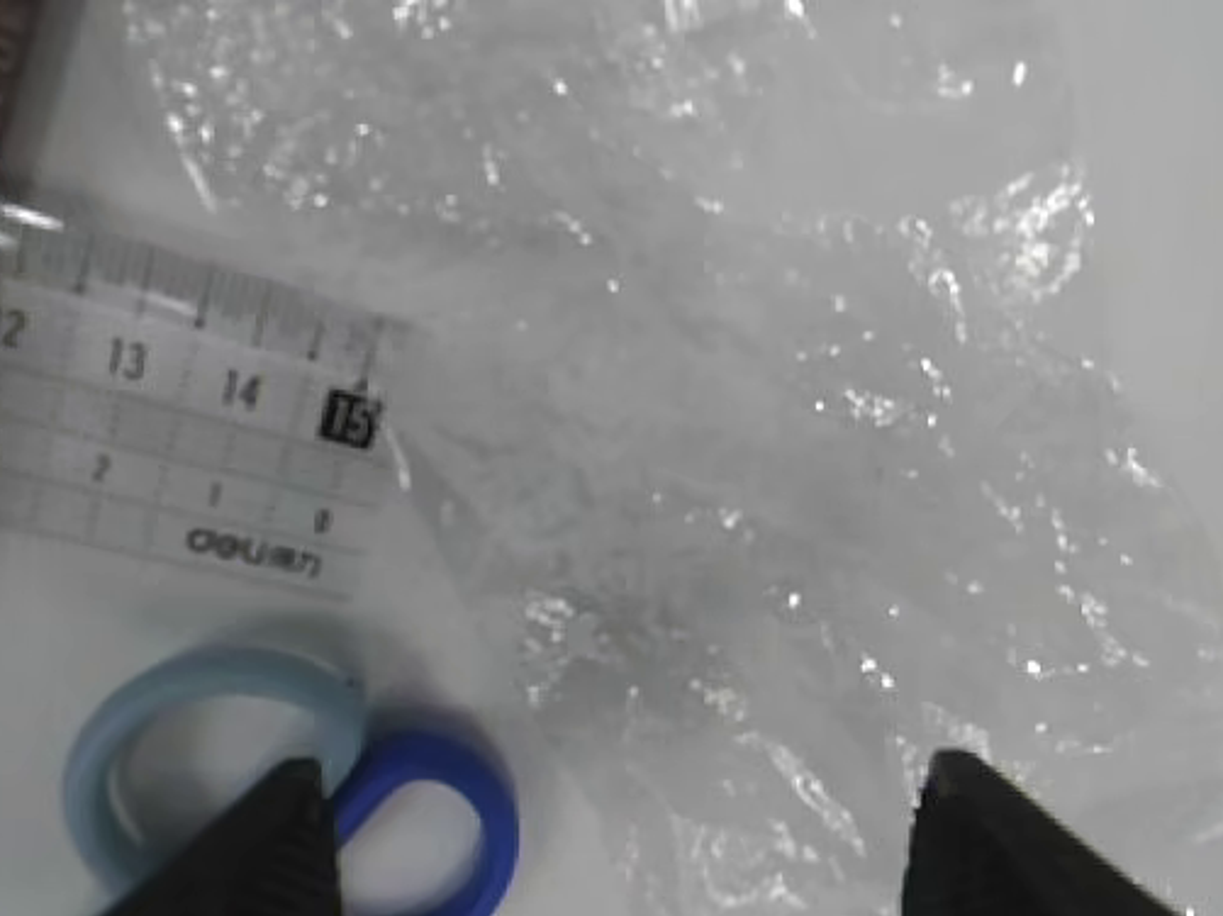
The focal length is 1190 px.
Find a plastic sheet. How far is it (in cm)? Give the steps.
Position in the image: (785, 510)
Opposite edges: (478, 615), (1081, 275)
Size in pixels = √((1081 − 478)² + (615 − 275)²) = 692 px
Actual size ≈ 7.8 cm
Depth = focal length × actual size ÷ size in pixels = 1190 × 7.8 ÷ 692 = 13.4 cm
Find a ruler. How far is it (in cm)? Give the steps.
Position in the image: (152, 403)
Opposite edges: (59, 537), (143, 242)
Size in pixels = √((143 − 59)² + (537 − 242)²) = 307 px
Actual size ≈ 2.9 cm
Depth = focal length × actual size ÷ size in pixels = 1190 × 2.9 ÷ 307 = 11.2 cm
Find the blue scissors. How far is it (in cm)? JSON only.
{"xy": [364, 773], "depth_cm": 13.7}
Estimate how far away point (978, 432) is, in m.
0.140
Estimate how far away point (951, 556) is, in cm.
14.6
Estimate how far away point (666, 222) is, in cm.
12.5
